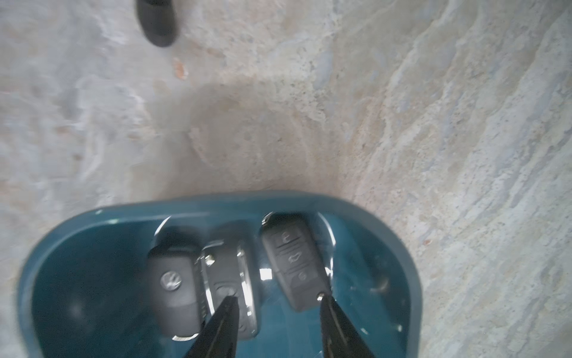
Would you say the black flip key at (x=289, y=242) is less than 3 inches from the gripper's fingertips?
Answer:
yes
